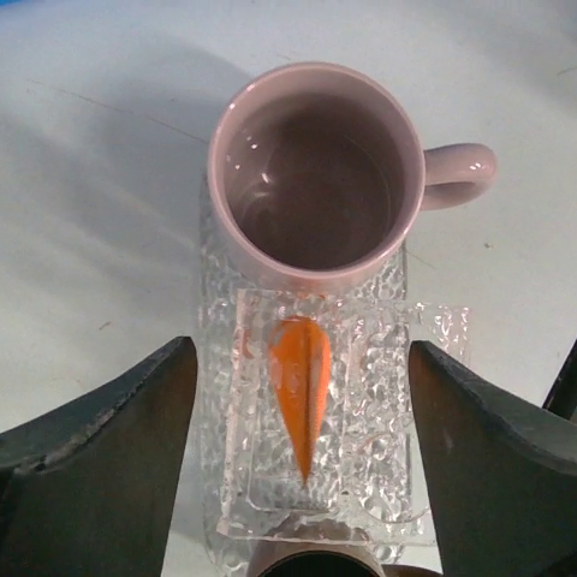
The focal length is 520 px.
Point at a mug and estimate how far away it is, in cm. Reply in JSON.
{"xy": [326, 179], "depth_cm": 28.8}
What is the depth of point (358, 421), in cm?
29.2
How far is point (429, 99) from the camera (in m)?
0.308
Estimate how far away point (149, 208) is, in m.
0.298
